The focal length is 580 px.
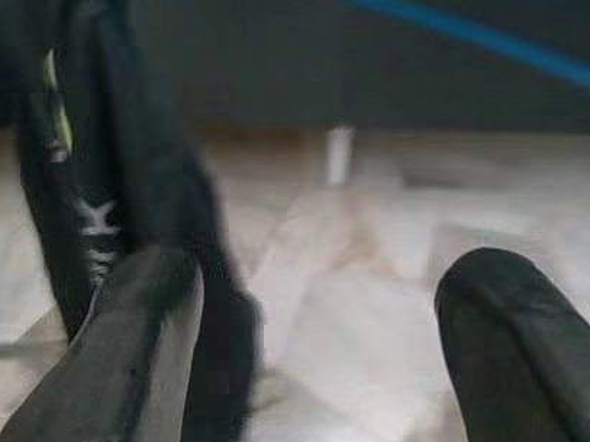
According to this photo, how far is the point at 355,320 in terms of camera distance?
982 mm

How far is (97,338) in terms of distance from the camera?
6.8 centimetres

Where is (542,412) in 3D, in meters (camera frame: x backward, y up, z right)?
(-0.067, -0.022, 0.029)

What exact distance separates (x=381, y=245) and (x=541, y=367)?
1053mm

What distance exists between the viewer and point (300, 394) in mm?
881

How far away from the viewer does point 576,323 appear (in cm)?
7.4

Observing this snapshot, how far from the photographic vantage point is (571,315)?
7.6 centimetres

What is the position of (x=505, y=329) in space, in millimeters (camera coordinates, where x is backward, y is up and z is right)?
(-76, -14, 28)

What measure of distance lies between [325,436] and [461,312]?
2.630 ft

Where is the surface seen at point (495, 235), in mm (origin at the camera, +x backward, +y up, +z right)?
(-1136, -30, 389)

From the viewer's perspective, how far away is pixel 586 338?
71mm

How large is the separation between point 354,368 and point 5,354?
0.513 metres

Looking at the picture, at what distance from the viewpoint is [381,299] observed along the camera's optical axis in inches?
40.02

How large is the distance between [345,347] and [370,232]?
0.905 ft

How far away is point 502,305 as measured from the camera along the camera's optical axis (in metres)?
0.079

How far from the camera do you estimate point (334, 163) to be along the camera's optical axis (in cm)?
120.4
